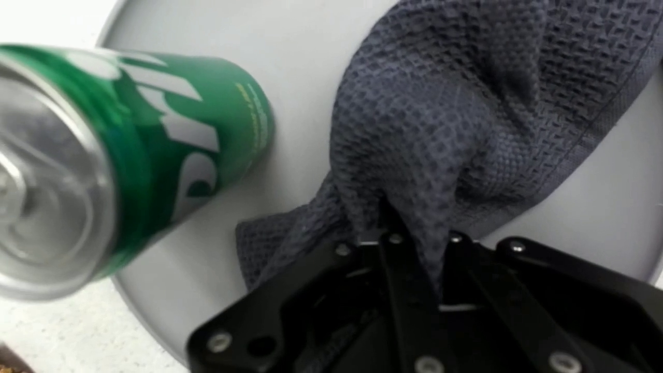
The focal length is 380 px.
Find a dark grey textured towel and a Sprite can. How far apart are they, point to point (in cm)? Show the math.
Dark grey textured towel: at (491, 84), depth ≈ 14.8 cm
Sprite can: at (137, 128), depth ≈ 8.9 cm
Difference across the image ≈ 11.1 cm
Depth difference = 14.8 − 8.9 = 5.9 cm
Total distance = √(difference across the image² + depth difference²) = √(11.1² + 5.9²) = 12.6 cm
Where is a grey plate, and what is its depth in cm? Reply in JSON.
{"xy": [291, 39], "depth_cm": 16.4}
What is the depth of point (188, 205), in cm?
11.7
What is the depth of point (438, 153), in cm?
12.5
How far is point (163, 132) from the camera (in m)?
0.098
